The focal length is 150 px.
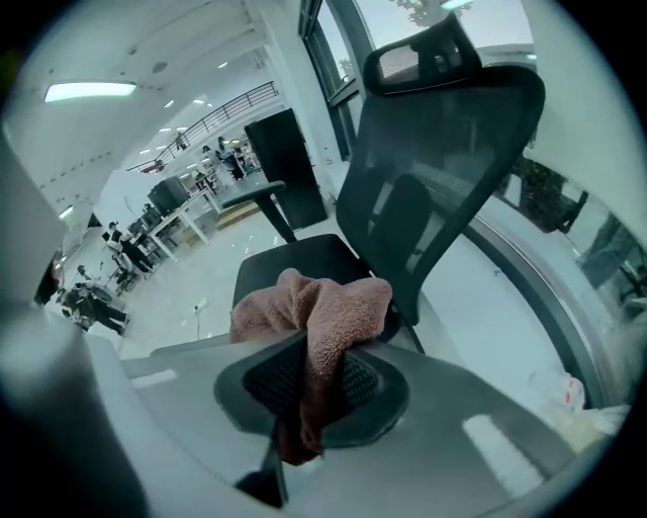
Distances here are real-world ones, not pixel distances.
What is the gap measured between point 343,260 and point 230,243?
6.560 ft

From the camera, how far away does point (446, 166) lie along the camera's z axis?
0.681 feet

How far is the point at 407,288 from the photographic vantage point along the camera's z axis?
30.3 centimetres

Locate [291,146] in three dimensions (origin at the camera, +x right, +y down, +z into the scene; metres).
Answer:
(-0.218, -0.874, 1.063)

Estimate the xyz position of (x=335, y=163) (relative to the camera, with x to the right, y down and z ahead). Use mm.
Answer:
(194, -1089, 1648)

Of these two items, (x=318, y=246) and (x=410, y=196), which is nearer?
(x=410, y=196)

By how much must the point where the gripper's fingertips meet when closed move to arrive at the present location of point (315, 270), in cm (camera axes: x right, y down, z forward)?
(-0.4, 0.6, 44.9)

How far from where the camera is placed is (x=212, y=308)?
4.015ft

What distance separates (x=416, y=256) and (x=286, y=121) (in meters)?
1.290

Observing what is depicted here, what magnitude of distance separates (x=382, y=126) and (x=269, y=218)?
20.24 inches

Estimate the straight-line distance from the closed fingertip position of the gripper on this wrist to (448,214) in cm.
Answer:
28.5

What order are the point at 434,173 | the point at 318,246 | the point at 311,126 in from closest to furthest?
1. the point at 434,173
2. the point at 318,246
3. the point at 311,126

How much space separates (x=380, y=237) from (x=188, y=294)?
213.9cm

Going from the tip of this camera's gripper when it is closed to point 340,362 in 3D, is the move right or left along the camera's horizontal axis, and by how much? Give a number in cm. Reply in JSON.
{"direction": "right", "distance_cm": 1.9}

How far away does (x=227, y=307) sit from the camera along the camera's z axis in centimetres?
117.7

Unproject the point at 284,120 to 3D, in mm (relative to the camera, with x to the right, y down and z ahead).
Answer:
(-261, -1023, 926)

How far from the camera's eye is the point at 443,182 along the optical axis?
219 mm

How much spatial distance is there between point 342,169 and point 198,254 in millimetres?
2542

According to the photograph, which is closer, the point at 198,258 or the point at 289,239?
the point at 289,239

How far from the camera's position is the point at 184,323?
1.177 m

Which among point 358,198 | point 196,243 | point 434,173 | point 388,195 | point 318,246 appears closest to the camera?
point 434,173

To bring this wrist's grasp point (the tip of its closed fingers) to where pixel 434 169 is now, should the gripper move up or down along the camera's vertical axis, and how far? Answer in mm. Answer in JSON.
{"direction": "up", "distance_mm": 220}

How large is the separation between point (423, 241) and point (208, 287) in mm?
1905

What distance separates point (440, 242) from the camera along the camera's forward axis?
228 mm

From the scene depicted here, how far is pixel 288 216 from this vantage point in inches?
57.96

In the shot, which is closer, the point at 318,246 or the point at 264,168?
the point at 318,246

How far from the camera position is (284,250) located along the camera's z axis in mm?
651
